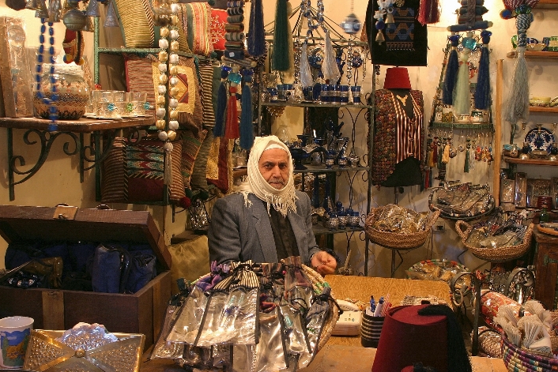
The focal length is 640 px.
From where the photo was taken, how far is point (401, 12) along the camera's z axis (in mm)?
3909

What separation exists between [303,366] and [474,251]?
334 cm

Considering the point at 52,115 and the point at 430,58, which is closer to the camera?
the point at 52,115

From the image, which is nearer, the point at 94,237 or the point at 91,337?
the point at 91,337

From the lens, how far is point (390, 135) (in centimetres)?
500

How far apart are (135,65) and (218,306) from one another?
1.76m

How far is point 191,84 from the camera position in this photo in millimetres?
3267

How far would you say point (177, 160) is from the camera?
3.35m

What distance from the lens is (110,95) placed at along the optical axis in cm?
264

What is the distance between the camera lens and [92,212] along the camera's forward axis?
1884mm

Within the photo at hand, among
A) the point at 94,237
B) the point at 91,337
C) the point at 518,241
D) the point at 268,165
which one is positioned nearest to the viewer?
the point at 91,337

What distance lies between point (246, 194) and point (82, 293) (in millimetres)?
1401

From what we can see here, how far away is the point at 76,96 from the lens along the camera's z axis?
7.66 ft

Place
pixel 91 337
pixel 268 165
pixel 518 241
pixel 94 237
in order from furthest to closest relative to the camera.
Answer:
pixel 518 241 > pixel 268 165 > pixel 94 237 > pixel 91 337

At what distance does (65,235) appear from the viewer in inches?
79.1

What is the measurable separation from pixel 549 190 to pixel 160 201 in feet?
11.0

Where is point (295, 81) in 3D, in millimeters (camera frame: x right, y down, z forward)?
(121, -768, 4736)

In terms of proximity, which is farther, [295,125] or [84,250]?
[295,125]

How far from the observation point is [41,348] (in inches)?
65.7

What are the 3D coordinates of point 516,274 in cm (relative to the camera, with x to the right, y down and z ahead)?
(103, 38, 273)

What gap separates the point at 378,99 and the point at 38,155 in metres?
3.04

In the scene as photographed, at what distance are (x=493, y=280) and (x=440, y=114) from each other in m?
1.45

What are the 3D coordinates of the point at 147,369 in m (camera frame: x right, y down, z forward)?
(-0.36, 0.51, 1.78)
